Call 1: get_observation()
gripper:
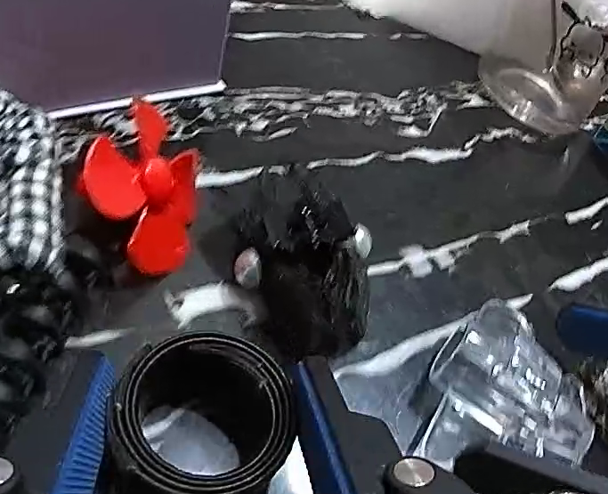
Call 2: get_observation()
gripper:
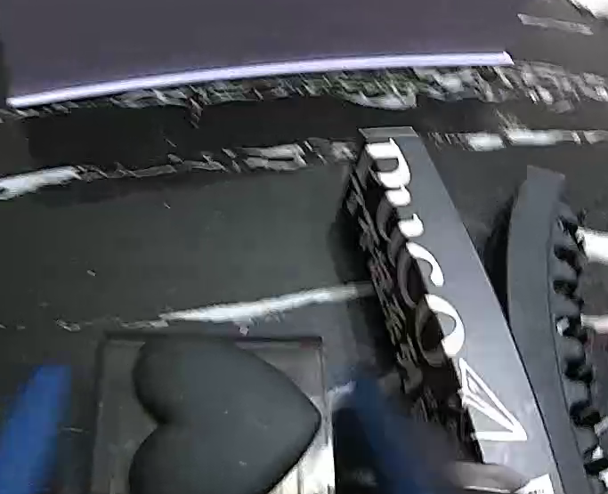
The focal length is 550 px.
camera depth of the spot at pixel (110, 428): 9.3 cm
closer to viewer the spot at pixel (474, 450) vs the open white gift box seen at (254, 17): The spot at pixel (474, 450)
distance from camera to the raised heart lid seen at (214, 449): 9.0 cm
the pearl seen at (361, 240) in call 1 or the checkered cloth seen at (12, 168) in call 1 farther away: The pearl
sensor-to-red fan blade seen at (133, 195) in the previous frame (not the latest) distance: 14.8 cm
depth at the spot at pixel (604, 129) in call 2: 23.0 cm
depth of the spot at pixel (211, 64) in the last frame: 19.6 cm
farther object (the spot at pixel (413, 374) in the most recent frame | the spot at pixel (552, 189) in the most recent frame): The spot at pixel (552, 189) in the most recent frame
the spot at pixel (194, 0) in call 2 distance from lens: 17.1 cm
